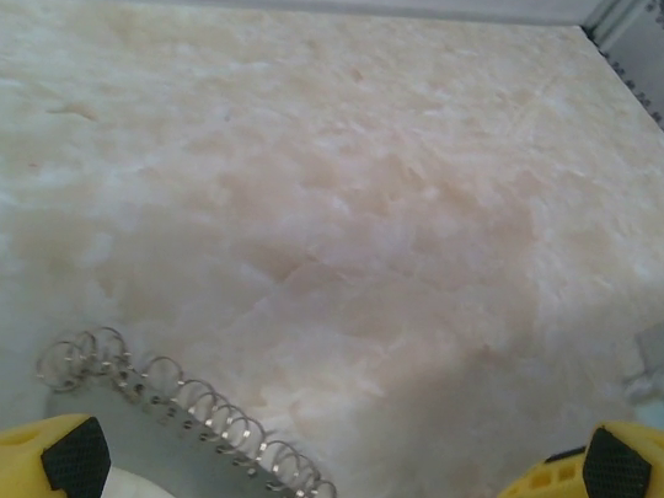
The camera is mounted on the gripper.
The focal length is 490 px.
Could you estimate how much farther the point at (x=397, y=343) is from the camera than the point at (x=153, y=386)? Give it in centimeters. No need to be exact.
About 6 centimeters
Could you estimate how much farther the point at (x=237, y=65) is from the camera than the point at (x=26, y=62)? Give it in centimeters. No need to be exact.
About 6 centimeters
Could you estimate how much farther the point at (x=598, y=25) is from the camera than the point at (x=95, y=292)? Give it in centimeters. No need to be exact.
About 40 centimeters
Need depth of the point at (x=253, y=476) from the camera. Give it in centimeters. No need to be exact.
About 24 centimeters
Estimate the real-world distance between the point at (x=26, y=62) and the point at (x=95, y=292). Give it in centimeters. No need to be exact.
About 18 centimeters
